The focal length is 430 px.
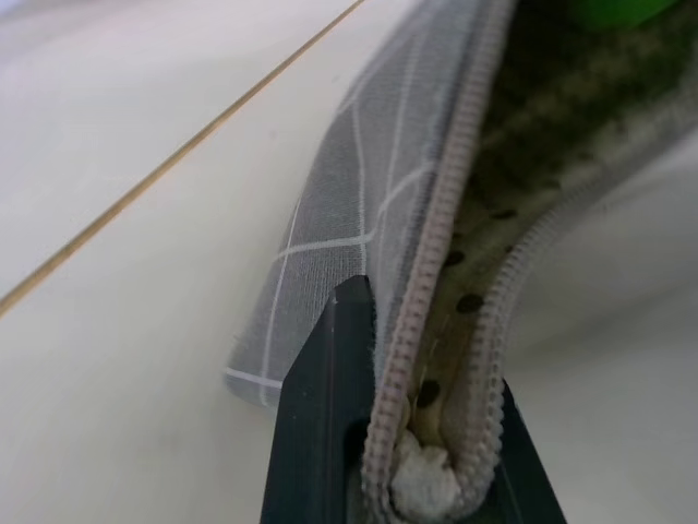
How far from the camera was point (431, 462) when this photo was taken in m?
0.06

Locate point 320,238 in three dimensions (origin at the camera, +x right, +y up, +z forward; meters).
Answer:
(-0.008, 0.007, 0.116)

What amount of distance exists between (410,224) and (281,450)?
3.7 cm

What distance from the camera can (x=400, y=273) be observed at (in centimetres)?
6.7

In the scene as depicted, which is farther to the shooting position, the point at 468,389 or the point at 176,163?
the point at 176,163

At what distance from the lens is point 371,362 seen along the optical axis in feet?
0.21

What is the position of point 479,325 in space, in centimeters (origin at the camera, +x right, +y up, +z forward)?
(1.9, -0.9, 6.2)

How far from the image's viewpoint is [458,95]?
0.209 feet

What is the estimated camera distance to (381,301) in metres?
0.07

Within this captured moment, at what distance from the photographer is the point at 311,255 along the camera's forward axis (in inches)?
4.56

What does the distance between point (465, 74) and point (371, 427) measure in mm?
53

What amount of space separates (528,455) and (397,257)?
0.110 ft

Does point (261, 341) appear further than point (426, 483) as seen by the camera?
Yes

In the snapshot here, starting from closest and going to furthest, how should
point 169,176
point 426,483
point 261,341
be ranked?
point 426,483, point 261,341, point 169,176

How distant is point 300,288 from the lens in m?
0.12

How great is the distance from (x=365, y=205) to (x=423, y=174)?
0.136ft

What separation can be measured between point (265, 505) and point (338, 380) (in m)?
0.02

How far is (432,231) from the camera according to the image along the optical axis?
60 mm

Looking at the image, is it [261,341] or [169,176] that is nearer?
[261,341]

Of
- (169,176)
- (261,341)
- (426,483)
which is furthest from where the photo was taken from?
(169,176)

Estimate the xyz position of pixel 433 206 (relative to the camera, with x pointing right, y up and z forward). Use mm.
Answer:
(12, 8, 61)

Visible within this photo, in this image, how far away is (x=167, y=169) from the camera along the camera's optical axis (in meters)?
0.19
